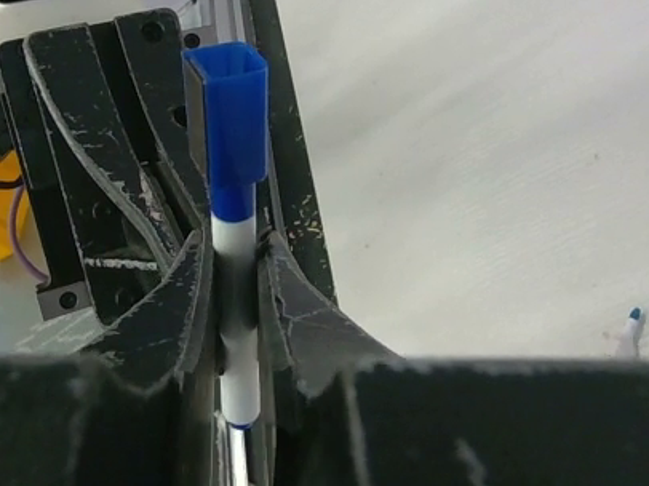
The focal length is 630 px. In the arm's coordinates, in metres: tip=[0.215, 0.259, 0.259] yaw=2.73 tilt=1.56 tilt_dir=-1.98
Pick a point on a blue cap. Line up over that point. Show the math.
Blue cap: at (230, 71)
Spot straight below the gripper: (580, 448)
Gap right in the picture ≈ 0.036 m (measured parallel to the ground, though from here the point appears left of the landing spot)
Gap up in the picture ≈ -0.003 m
Picture right, in the arm's axes = (cos(yaw), sin(yaw)) = (cos(2.73), sin(2.73)) = (-0.916, 0.400)
Picture up, in the arm's axes = (-sin(yaw), cos(yaw)) = (-0.400, -0.916)
Move = gap right × picture right + gap up × picture up = 0.036 × (-0.916, 0.400) + (-0.003) × (-0.400, -0.916) = (-0.032, 0.017) m
Goal = tip + move = (0.215, 0.259) + (-0.032, 0.017) = (0.183, 0.276) m
Distance to move = √((-0.032)² + 0.017²) = 0.036 m
Lined up before moving (within 0.02 m)? 0.036 ≥ 0.02, so no
